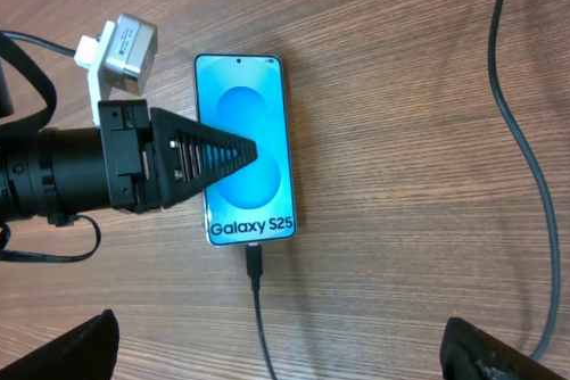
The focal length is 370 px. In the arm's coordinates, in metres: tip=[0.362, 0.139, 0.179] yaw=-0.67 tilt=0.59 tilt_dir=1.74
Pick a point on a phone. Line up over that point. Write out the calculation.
Phone: at (239, 80)
Spot straight below the gripper: (400, 237)
Error right in the picture ≈ -0.115 m
Error up in the picture ≈ 0.117 m
Picture right, in the arm's axes = (cos(yaw), sin(yaw)) = (cos(-0.67), sin(-0.67)) = (0.784, -0.621)
Picture up, in the arm's axes = (-sin(yaw), cos(yaw)) = (0.621, 0.784)
Move = error right × picture right + error up × picture up = -0.115 × (0.784, -0.621) + 0.117 × (0.621, 0.784) = (-0.018, 0.163) m
Target = tip + move = (0.362, 0.139) + (-0.018, 0.163) = (0.344, 0.302) m
Length of the move = √((-0.018)² + 0.163²) = 0.164 m
Already lined up (within 0.02 m)? 0.164 ≥ 0.02, so no
